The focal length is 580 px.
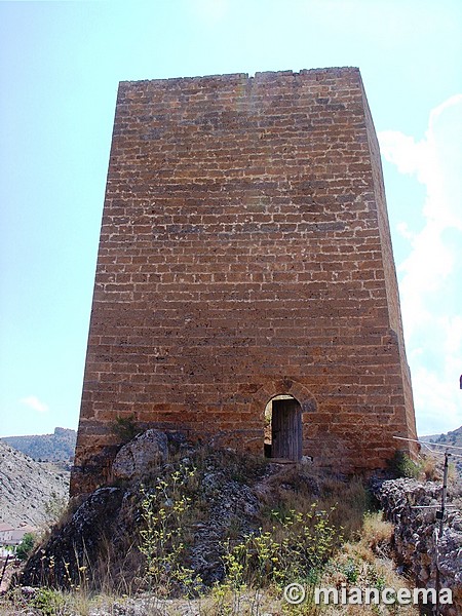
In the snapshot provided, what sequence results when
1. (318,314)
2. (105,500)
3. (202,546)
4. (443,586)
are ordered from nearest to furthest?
(443,586) → (202,546) → (105,500) → (318,314)

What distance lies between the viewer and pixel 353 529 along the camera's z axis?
647 centimetres

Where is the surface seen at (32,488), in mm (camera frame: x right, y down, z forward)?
(-10422, 9453, 30422)

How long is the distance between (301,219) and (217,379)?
293 centimetres

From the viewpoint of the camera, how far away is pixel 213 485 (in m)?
7.35

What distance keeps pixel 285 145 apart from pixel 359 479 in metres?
5.55

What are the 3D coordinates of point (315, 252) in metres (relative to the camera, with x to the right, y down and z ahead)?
(1.35, -0.89, 9.22)

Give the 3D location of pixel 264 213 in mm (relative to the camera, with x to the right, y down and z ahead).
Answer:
(548, -1560, 9523)

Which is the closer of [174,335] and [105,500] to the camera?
[105,500]

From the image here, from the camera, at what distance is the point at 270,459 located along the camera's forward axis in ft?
27.7

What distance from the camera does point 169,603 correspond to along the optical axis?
495 centimetres

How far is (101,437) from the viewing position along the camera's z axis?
874cm

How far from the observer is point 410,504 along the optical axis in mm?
6230

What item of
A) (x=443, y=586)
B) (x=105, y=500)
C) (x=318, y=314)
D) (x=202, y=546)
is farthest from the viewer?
(x=318, y=314)

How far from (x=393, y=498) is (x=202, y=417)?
3068 millimetres

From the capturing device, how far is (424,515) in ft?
18.4

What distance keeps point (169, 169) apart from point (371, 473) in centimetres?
591

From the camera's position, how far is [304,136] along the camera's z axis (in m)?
9.90

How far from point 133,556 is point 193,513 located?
845 mm

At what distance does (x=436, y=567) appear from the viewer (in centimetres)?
502

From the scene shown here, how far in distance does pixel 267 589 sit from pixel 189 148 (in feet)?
23.9

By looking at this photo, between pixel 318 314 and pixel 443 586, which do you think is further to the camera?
pixel 318 314

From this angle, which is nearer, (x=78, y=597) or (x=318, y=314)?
(x=78, y=597)
